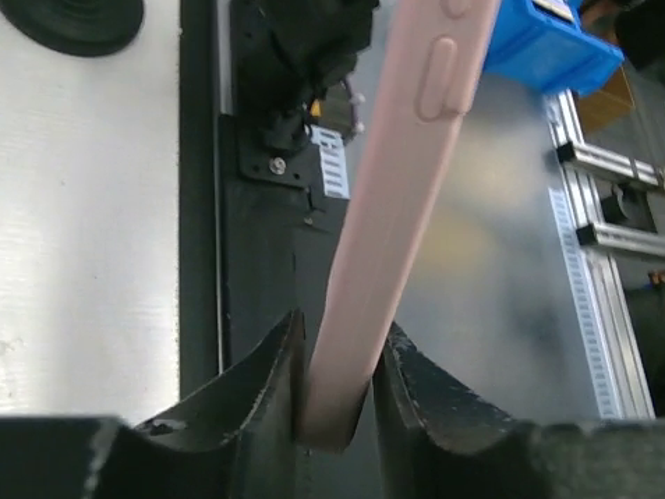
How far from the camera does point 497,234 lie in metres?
0.651

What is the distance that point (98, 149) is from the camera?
0.416 metres

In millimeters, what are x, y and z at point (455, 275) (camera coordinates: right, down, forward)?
(132, 28, 586)

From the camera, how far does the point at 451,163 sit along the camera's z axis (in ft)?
2.122

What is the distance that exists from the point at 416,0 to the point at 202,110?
0.433 metres

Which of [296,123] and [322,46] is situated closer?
[322,46]

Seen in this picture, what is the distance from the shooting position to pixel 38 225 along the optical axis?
37.3 cm

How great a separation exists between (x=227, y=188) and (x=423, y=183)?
388mm

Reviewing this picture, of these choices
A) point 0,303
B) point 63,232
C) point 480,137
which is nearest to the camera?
point 0,303

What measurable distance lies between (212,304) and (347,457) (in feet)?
0.541

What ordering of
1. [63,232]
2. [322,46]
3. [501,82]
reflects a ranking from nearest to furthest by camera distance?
[63,232] < [322,46] < [501,82]

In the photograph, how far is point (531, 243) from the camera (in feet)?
2.254

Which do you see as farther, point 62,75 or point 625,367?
point 625,367

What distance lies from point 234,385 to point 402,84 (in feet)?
0.185

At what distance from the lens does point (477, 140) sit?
0.692m

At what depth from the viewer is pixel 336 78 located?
0.440m

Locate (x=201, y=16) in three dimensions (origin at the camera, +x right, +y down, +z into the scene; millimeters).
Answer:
(-123, -219, 517)

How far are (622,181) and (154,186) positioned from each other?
741mm

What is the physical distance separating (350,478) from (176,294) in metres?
0.201

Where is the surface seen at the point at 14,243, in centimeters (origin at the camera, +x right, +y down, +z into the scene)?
(-20.9, -0.4, 36.1)

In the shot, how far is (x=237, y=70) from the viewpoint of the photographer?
1.630 feet

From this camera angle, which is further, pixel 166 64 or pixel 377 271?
pixel 166 64

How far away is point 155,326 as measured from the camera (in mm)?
395
